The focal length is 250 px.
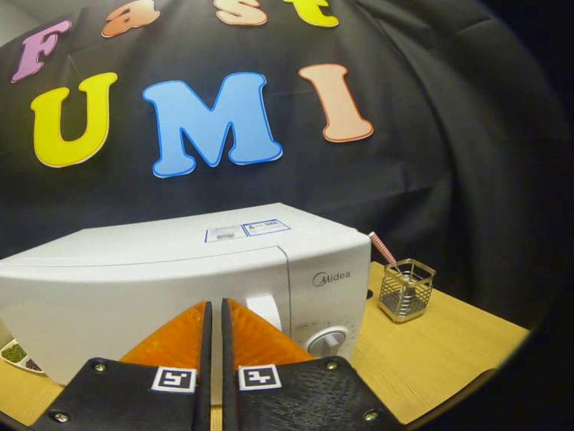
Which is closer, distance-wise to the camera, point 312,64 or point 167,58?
point 167,58

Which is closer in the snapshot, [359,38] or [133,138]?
[133,138]

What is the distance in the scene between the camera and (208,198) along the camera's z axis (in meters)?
0.60

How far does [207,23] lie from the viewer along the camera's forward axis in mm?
550

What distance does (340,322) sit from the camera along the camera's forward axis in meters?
0.20

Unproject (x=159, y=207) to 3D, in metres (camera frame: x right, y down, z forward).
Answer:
(-0.319, -0.021, 0.568)

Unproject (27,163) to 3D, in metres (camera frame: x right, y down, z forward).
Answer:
(-0.745, -0.175, 0.413)

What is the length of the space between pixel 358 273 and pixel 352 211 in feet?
1.59

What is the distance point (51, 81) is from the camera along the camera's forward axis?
1.330 ft

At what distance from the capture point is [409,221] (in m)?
0.67

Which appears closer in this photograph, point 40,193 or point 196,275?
point 196,275

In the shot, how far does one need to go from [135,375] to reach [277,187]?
1.977 ft

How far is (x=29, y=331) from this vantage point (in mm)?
114

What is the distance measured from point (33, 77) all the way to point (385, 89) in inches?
47.52

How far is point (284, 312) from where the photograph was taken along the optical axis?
17.7 cm

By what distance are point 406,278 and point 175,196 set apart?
1.853ft

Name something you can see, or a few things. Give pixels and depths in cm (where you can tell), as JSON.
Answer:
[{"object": "wooden table", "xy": [445, 354]}, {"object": "checkered utensil", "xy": [383, 247], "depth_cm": 45.4}, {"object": "wire holder", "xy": [406, 290]}, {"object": "small dish", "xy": [20, 356]}, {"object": "microwave", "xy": [173, 284], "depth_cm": 15.0}]

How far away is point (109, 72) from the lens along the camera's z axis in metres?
0.48
